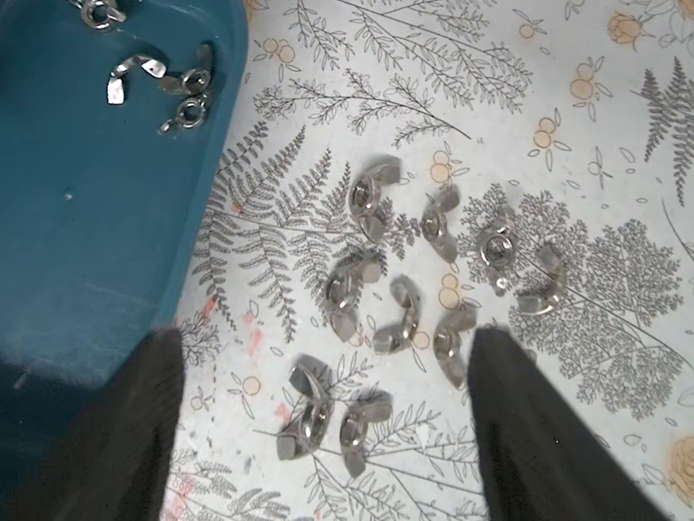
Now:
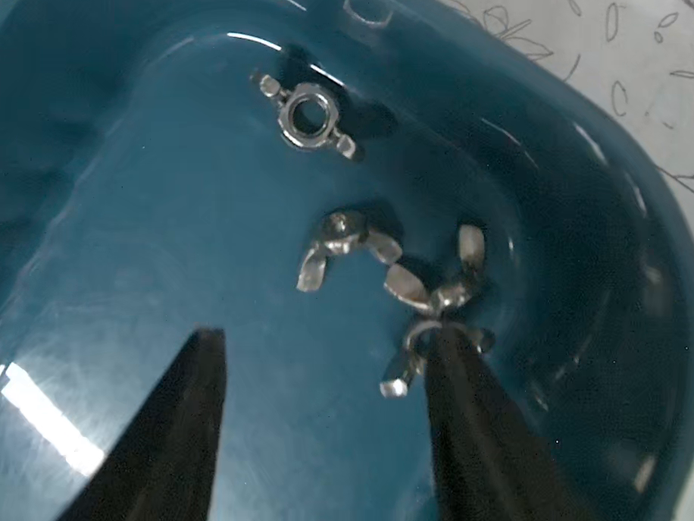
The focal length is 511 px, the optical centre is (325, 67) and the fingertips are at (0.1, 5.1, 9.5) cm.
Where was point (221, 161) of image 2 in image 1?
[54, 48]
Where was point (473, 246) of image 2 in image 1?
[202, 53]
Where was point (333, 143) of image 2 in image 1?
[113, 20]
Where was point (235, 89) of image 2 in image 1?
[55, 9]
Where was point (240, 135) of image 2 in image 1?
[62, 31]
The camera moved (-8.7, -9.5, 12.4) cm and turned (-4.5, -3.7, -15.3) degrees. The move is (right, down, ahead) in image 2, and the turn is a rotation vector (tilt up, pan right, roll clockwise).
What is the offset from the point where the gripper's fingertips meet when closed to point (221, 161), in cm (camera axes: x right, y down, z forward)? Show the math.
In image 1: (54, 48)
Lens distortion: small
With the camera's turn undone = (54, 48) rotated by (4.5, 3.7, 15.3) degrees = (111, -56)
Disparity in y = -56 - 161 = -217 px
Pixels from centre = -56 - 67 = -123 px
Depth = (focal length * move down - pixels from centre * move ahead) / disparity = (511 * (-9.5) - (-123) * 12.4) / (-217) = (-4854.5 - (-1525.2)) / (-217) = -3329.3 / (-217) = 15.3 cm
Right of the camera ~ -3.1 cm
Down from the camera ~ 2.6 cm
Offset = (right, down, depth) - fingertips = (-3.1, 2.6, 15.3) - (0.1, 5.1, 9.5) = (-3.2, -2.5, 5.8) cm
Would closing now pinch that exact spot? no
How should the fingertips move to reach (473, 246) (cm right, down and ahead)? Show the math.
In image 1: (202, 53)
Lens distortion: small
With the camera's turn undone = (202, 53) rotated by (4.5, 3.7, 15.3) degrees = (249, -14)
Disparity in y = -14 - 246 = -260 px
Pixels from centre = -14 - 67 = -81 px
Depth = (focal length * move down - pixels from centre * move ahead) / disparity = (511 * (-9.5) - (-81) * 12.4) / (-260) = (-4854.5 - (-1004.4)) / (-260) = -3850.1 / (-260) = 14.8 cm
Right of the camera ~ 4.3 cm
Down from the camera ~ 4.8 cm
Offset = (right, down, depth) - fingertips = (4.3, 4.8, 14.8) - (0.1, 5.1, 9.5) = (4.2, -0.3, 5.3) cm
Would closing now pinch that exact spot? no
